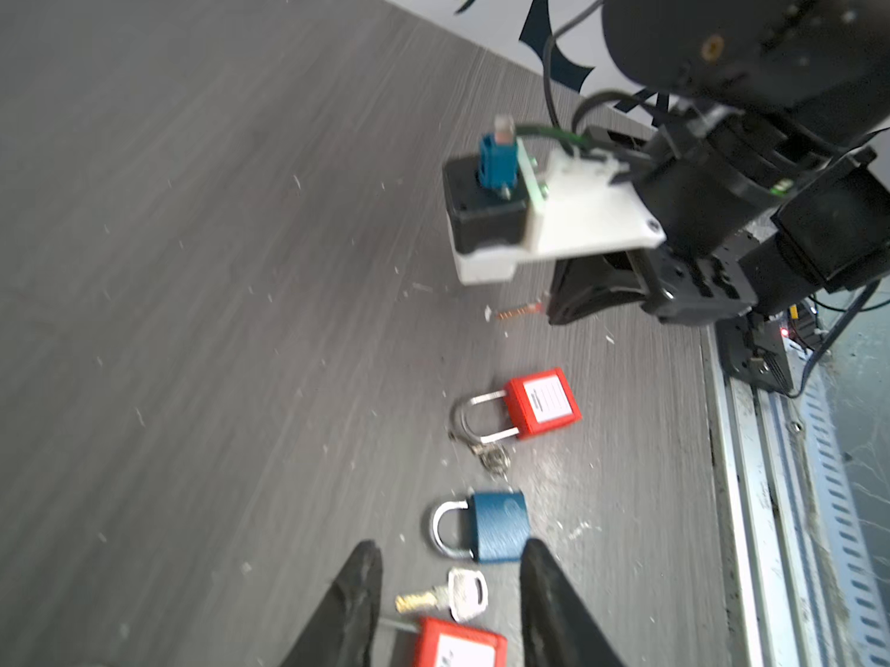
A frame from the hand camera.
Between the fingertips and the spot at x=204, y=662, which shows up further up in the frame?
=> the fingertips
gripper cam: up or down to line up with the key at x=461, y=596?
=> down
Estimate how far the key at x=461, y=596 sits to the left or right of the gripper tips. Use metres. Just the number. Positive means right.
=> 0.010
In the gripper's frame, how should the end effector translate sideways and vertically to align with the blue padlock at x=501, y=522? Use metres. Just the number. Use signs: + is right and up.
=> (0.035, -0.115)
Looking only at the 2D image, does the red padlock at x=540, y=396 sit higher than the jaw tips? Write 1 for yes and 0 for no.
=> 1
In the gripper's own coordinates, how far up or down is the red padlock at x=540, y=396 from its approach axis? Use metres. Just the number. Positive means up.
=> -0.074
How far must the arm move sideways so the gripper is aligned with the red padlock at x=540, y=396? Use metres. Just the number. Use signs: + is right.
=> 0.070
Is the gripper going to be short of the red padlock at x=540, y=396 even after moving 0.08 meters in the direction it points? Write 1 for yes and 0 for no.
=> 1
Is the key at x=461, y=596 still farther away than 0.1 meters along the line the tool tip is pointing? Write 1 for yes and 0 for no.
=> 0
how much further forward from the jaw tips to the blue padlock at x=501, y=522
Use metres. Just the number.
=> 0.107
